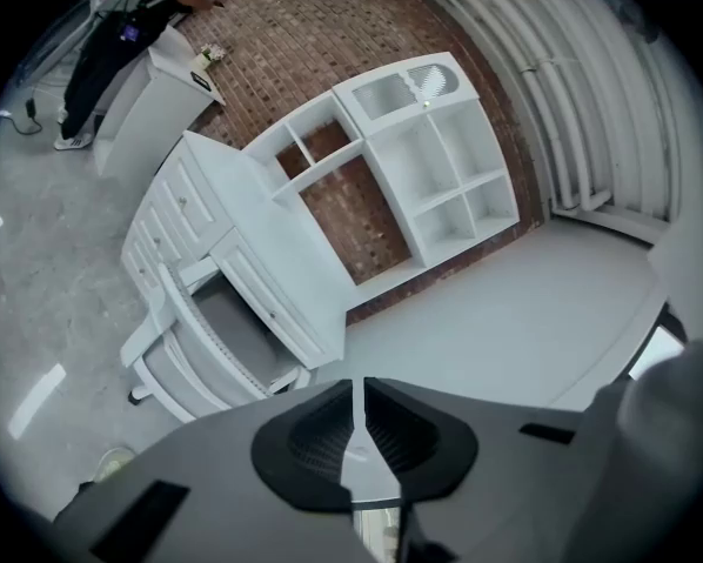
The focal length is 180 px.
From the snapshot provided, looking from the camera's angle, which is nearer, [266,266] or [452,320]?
[266,266]

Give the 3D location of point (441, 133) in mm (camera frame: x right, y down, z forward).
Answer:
(508, -855, 788)

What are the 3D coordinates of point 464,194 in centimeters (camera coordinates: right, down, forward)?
(55.2, -43.2, 73.8)

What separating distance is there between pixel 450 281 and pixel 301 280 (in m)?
1.040

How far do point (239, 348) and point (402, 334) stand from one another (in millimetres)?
1053

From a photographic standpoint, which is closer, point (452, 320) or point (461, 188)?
point (461, 188)

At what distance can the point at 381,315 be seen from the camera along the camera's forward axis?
1.299m

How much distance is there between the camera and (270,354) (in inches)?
39.07

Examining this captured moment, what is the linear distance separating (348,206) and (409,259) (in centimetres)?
51.0

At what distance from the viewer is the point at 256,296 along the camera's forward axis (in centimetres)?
56.1

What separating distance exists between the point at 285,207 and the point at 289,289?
1.741 ft

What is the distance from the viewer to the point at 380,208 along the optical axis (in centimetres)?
106.4

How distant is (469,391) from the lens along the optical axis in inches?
21.45

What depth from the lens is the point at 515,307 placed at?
708mm

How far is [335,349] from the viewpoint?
66.4cm

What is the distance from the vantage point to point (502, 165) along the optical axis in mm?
662

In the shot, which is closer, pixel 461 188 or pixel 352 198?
pixel 461 188
